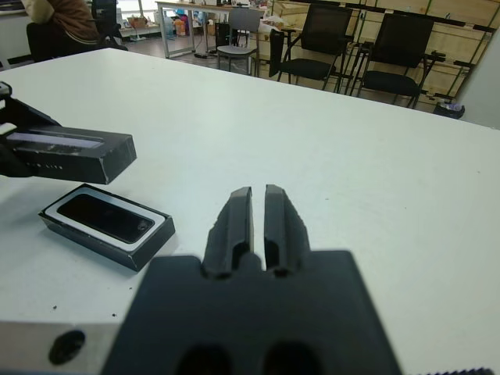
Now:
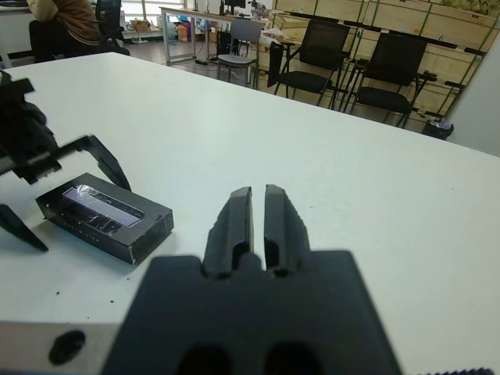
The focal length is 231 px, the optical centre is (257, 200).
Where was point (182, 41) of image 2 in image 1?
[180, 36]
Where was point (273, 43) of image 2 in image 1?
[273, 31]
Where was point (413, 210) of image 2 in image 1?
[438, 197]
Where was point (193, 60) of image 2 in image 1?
[192, 54]
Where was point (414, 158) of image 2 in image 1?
[433, 140]
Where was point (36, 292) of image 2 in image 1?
[35, 304]
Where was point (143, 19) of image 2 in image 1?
[140, 15]
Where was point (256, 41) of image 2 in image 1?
[256, 30]
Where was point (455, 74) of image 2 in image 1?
[464, 53]
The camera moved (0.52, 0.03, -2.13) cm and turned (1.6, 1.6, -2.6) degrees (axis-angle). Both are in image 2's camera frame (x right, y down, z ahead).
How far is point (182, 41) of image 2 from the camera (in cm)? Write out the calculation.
Same point in image 1: (180, 36)
Lens distortion: small
Corrected for the turn = (180, 36) rotated by (-1.6, -1.6, 2.6) degrees = (182, 41)
Disparity in x = 182 - 182 = 0 px, too small to triangulate
Estimated depth ~ 393.5 cm
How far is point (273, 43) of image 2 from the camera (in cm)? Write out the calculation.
Same point in image 1: (273, 31)
Lens distortion: small
Corrected for the turn = (273, 31) rotated by (-1.6, -1.6, 2.6) degrees = (274, 42)
Disparity in x = 274 - 273 = 1 px, too small to triangulate
Estimated depth ~ 222.9 cm
